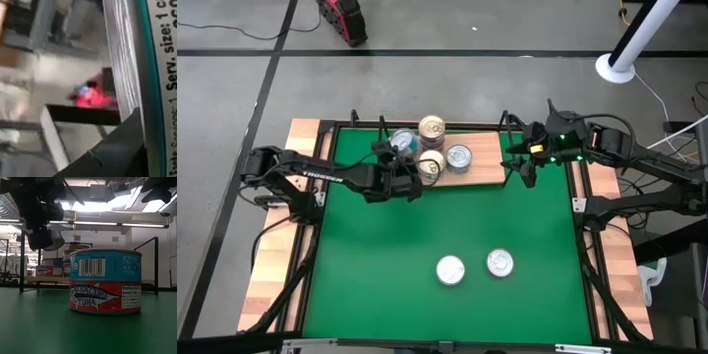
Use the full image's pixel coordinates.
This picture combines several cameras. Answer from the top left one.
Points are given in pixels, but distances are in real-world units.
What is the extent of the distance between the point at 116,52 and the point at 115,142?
65 millimetres

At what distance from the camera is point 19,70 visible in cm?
416.8

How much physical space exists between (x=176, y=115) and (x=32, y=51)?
122.16 inches

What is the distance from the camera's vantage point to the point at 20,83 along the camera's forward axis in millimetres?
4167

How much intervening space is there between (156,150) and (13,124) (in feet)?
11.302

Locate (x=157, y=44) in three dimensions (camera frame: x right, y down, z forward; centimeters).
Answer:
(1.4, -0.9, 7.4)

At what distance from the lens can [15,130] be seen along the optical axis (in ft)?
11.458

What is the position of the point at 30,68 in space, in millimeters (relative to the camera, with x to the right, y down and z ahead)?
(-589, -226, 4170)

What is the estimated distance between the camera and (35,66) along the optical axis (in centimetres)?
431.5

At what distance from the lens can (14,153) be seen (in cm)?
320.6

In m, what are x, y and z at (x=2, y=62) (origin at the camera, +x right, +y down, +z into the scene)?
(-0.867, -0.281, 4.127)

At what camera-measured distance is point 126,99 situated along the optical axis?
0.440 ft

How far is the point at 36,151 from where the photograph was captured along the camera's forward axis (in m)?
3.329

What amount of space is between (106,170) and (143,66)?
2.2 cm

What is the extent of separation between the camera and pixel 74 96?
81.37 inches

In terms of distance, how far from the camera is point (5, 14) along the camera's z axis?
2.913 meters
